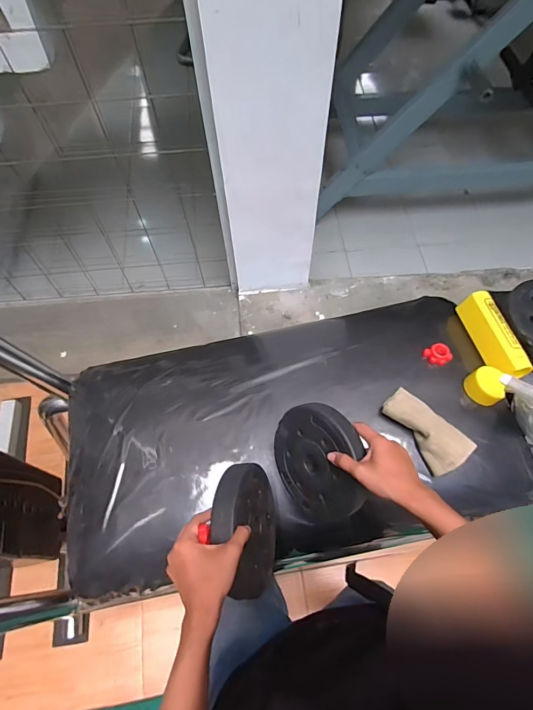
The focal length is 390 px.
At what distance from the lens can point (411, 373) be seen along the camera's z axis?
725 millimetres

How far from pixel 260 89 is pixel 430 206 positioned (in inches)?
57.35

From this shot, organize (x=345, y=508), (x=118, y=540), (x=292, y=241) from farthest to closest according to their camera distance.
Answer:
(x=292, y=241) > (x=118, y=540) > (x=345, y=508)

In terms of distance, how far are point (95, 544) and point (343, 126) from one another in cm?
193.9

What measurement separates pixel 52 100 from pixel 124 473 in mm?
1557

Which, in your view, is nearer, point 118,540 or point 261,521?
point 261,521

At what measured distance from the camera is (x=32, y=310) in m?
1.484

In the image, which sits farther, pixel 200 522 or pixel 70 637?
pixel 70 637

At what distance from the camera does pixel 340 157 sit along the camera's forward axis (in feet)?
6.241

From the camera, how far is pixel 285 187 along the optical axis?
1.183m

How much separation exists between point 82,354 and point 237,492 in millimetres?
1231

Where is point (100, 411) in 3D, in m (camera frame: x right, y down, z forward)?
(-0.325, 0.115, 0.759)

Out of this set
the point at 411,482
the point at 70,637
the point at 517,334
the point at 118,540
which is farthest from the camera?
the point at 70,637

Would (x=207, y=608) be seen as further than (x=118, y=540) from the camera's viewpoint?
No

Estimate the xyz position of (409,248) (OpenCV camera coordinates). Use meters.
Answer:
(0.756, -0.553, 2.095)

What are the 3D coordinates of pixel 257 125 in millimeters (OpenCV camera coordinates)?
(-22, -570, 1029)

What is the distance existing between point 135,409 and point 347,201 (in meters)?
1.826

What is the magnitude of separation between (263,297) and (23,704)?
1.455 meters

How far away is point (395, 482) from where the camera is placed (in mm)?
451

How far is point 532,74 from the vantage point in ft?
6.641

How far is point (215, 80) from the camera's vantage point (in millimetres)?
932

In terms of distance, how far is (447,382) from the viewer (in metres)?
0.721

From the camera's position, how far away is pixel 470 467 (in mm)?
630
